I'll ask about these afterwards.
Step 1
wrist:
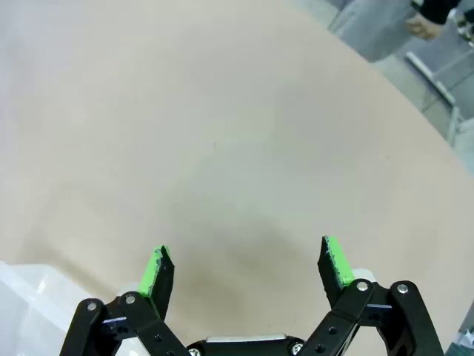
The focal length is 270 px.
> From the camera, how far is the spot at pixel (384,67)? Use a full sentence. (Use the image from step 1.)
Relative to the camera, the spot at pixel (384,67) sits at a depth of 135.7 cm.
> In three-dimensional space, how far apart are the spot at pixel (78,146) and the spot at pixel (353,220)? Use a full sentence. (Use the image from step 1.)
The distance separating the spot at pixel (78,146) and the spot at pixel (353,220) is roughly 28.7 cm.
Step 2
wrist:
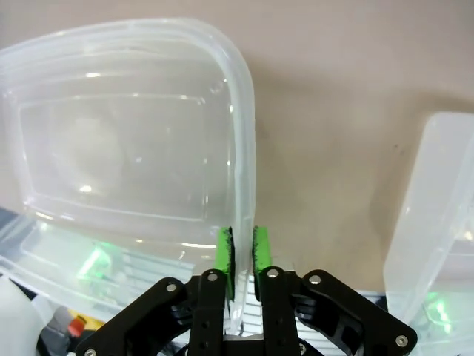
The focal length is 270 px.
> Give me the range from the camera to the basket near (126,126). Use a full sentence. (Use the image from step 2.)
The range from the camera to the basket near (126,126) is 21.7 cm.
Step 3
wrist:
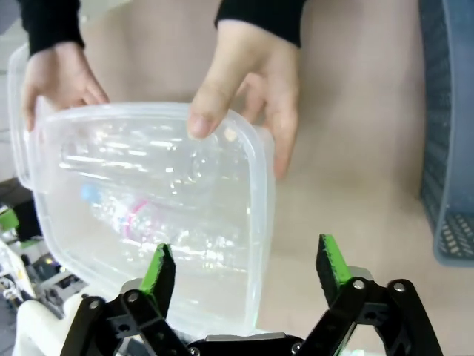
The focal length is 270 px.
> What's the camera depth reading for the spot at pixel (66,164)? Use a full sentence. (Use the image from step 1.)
The spot at pixel (66,164) sits 22.8 cm from the camera.
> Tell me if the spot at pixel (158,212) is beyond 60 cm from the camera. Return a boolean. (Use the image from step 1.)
False
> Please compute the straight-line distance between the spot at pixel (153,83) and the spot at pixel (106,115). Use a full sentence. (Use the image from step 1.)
The spot at pixel (153,83) and the spot at pixel (106,115) are 5.6 cm apart.
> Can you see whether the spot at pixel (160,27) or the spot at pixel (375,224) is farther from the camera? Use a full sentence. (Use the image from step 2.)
Of the spot at pixel (160,27) and the spot at pixel (375,224), the more remote from the camera is the spot at pixel (375,224).
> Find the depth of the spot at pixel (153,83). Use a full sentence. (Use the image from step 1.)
The depth of the spot at pixel (153,83) is 24.8 cm.
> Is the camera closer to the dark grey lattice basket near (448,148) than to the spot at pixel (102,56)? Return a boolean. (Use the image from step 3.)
True
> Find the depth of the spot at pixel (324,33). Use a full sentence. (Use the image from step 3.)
Looking through the camera, the spot at pixel (324,33) is about 28.4 cm away.
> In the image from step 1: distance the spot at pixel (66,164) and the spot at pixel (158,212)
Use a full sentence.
The real-world distance between the spot at pixel (66,164) and the spot at pixel (158,212) is approximately 10.8 cm.
